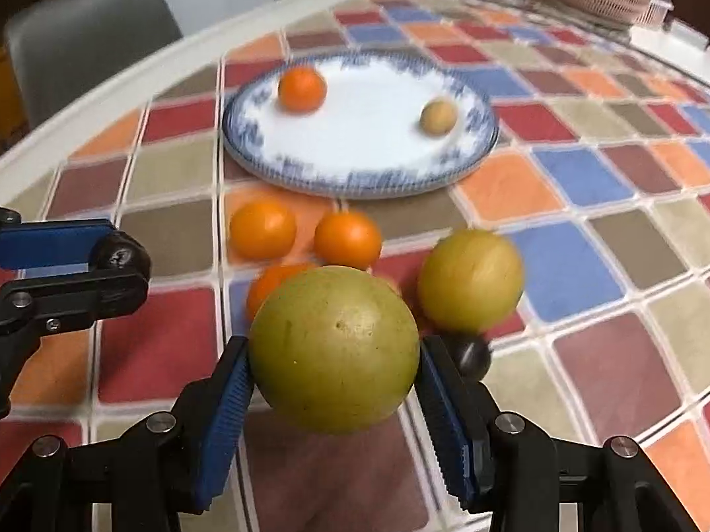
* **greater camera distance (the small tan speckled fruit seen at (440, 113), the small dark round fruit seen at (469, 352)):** the small tan speckled fruit
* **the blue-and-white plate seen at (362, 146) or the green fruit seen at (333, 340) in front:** the green fruit
